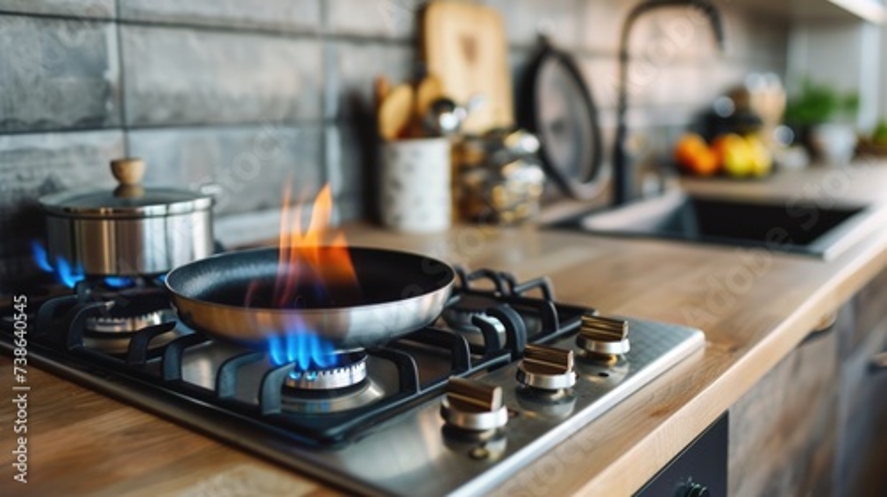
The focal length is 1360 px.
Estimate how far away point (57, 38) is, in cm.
156.2
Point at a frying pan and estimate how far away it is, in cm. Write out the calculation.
Location: (320, 307)
Edge pixels: (171, 297), (447, 297)
Span in the image = 447 - 171 = 276 px
Real span ≈ 25.7 cm
Distance = focal length · real span / span in the image = 1360 · 25.7 / 276 = 126.6 cm
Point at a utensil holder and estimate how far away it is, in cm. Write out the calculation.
Location: (416, 185)
Edge pixels: (416, 231), (417, 139)
Span in the image = √((417 - 416)² + (231 - 139)²) = 92 px
Real span ≈ 13.4 cm
Distance = focal length · real span / span in the image = 1360 · 13.4 / 92 = 198.1 cm
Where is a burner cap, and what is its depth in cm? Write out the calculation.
Location: (330, 375)
Edge pixels: (284, 384), (366, 366)
Span in the image = √((366 - 284)² + (384 - 366)²) = 84 px
Real span ≈ 7.3 cm
Distance = focal length · real span / span in the image = 1360 · 7.3 / 84 = 118.2 cm
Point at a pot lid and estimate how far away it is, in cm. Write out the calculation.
Location: (126, 197)
Edge pixels: (39, 199), (211, 197)
Span in the image = √((211 - 39)² + (199 - 197)²) = 172 px
Real span ≈ 18.3 cm
Distance = focal length · real span / span in the image = 1360 · 18.3 / 172 = 144.7 cm
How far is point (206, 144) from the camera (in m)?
1.778
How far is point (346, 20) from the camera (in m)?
1.978
